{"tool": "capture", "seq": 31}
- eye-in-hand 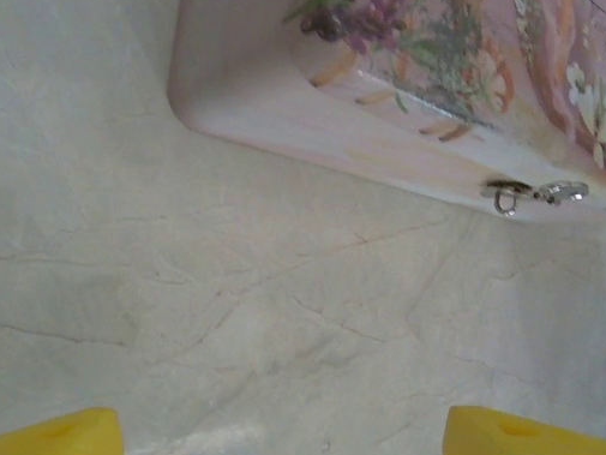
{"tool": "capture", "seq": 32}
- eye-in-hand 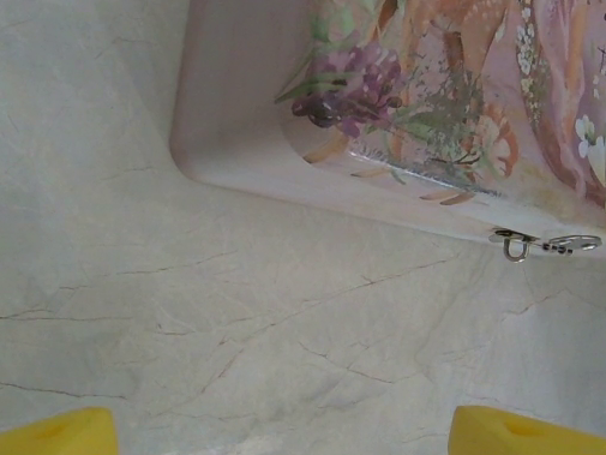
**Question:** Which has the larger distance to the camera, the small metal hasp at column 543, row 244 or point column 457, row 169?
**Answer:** the small metal hasp at column 543, row 244

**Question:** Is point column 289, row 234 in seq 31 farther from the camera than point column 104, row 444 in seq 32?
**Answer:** yes

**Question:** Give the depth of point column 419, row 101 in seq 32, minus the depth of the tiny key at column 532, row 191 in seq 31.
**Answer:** -2.7 inches

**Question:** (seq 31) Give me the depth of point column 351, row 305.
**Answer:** approx. 8.4 inches

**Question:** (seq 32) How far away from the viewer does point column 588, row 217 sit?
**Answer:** approx. 6.0 inches

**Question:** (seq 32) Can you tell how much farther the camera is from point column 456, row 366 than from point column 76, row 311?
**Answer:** approx. 4.1 inches

